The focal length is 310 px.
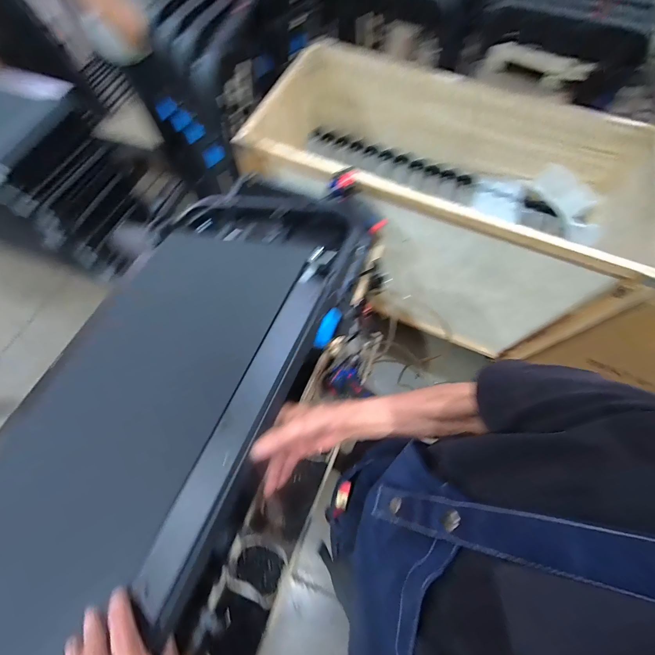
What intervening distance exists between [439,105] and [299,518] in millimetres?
1469

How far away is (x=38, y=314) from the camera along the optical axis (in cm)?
173.0

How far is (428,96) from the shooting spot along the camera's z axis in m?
1.183

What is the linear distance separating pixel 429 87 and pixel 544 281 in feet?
2.715

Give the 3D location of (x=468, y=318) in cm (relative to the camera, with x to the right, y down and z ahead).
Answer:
(61.4, -4.0, 134.4)

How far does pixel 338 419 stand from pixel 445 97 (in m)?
1.272

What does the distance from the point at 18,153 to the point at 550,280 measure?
5.912 feet

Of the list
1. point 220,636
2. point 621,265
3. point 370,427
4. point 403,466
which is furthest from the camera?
point 621,265

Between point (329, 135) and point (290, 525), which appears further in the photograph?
point (329, 135)

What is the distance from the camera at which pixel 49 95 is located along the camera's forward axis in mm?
1278

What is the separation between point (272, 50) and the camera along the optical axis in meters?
1.275

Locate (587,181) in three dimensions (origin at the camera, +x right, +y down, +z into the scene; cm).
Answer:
(103.9, -58.3, 123.6)

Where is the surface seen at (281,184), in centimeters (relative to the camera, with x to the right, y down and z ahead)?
(-15.2, -47.1, 102.1)

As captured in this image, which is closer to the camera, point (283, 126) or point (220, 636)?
point (220, 636)

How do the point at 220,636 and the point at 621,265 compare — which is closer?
the point at 220,636

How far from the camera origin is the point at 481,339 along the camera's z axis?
1392 mm

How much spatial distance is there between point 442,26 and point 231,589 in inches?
71.27

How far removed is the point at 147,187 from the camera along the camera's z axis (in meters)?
1.774

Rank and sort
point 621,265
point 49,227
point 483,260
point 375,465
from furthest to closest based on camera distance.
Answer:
1. point 49,227
2. point 483,260
3. point 621,265
4. point 375,465

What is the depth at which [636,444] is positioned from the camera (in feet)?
0.544

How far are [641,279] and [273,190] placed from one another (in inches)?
43.76

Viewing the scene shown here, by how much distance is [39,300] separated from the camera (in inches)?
68.35

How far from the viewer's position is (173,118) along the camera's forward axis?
3.276ft
